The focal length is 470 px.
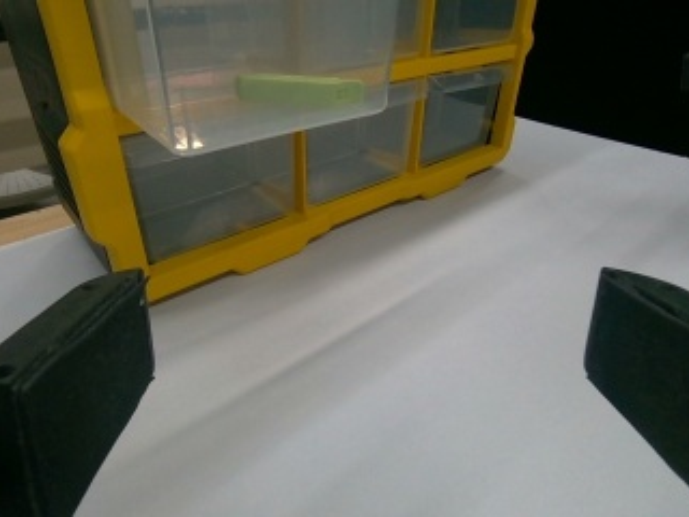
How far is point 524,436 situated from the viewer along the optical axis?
222 millimetres

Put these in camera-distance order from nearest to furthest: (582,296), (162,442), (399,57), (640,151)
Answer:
(162,442), (582,296), (399,57), (640,151)

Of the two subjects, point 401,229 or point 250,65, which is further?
point 401,229

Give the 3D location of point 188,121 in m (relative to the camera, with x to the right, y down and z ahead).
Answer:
(-0.061, -0.054, 0.179)

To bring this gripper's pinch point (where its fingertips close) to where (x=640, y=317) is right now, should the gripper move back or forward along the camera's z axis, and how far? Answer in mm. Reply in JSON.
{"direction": "back", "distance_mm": 35}

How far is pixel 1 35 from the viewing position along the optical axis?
80.4 centimetres

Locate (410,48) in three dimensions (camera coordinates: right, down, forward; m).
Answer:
(0.049, -0.158, 0.353)

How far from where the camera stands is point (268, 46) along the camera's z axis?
0.19 m

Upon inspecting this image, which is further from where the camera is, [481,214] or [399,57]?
[481,214]

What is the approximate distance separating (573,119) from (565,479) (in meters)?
0.83

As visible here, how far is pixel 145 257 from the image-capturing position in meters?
0.26

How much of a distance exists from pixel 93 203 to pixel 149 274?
5.8cm

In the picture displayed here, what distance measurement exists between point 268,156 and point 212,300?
0.10 meters

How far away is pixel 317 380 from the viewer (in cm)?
24.3

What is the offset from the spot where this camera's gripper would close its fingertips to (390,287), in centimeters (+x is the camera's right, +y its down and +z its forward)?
(2.7, 1.2, 20.0)

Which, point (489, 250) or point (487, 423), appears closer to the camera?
point (487, 423)

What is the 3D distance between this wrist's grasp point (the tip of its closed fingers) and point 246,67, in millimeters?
121

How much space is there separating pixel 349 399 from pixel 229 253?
127 millimetres

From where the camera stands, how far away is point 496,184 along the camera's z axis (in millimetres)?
459

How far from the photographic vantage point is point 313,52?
0.668ft

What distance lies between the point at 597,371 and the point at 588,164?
1.578ft

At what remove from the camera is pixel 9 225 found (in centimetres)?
40.6

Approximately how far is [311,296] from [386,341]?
0.06m

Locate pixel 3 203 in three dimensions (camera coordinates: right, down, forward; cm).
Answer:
(-91.5, -14.7, 119.3)

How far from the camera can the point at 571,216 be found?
407 millimetres

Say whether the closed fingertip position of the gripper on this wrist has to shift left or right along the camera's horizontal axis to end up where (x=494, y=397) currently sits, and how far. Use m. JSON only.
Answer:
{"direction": "right", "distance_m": 0.072}

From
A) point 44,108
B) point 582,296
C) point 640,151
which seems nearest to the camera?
point 44,108
